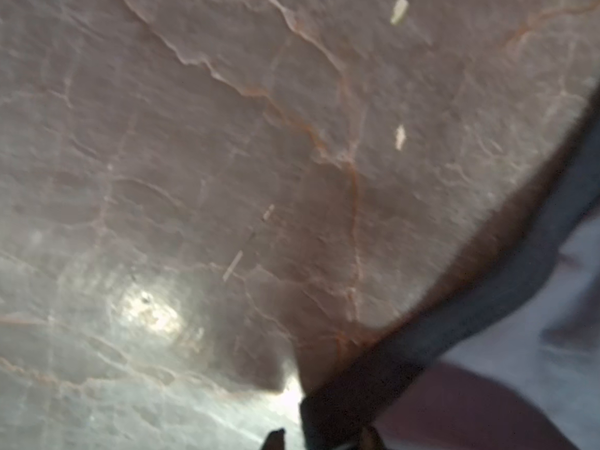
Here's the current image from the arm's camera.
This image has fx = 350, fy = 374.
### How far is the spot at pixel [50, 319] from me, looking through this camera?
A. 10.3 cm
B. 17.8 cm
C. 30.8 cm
A

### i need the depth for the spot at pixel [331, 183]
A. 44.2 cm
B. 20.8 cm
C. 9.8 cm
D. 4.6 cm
C

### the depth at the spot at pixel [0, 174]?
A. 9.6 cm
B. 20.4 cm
A

